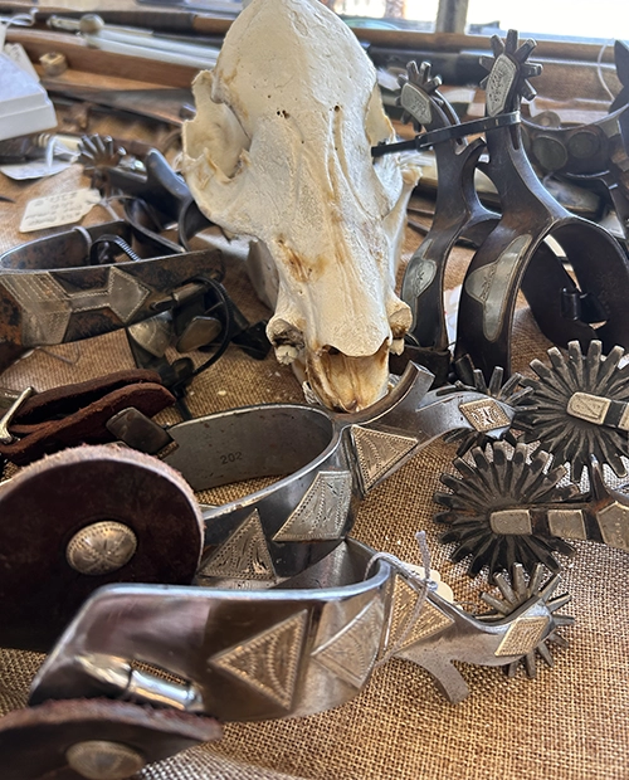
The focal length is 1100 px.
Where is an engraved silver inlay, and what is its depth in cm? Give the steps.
Pixel: (496, 284)
Endpoints: (483, 331), (518, 235)
Size in pixels = sqrt((518 - 483)^2 + (331 - 235)^2) = 102 px
Actual size ≈ 4.8 cm
Depth = focal length * actual size / size in pixels = 1100 * 4.8 / 102 = 51.8 cm
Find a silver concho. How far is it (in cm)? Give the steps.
Pixel: (101, 547)
Endpoints: (67, 559), (136, 537)
Size in pixels = sqrt((136 - 67)^2 + (559 - 537)^2) = 72 px
Actual size ≈ 2.5 cm
Depth = focal length * actual size / size in pixels = 1100 * 2.5 / 72 = 38.2 cm
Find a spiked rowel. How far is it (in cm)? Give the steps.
Pixel: (503, 510)
Endpoints: (489, 580), (517, 444)
Size in pixels = sqrt((517 - 489)^2 + (580 - 444)^2) = 139 px
Actual size ≈ 5.8 cm
Depth = focal length * actual size / size in pixels = 1100 * 5.8 / 139 = 45.9 cm
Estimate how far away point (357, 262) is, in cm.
48.8
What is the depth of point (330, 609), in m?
0.365
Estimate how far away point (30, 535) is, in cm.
37.0
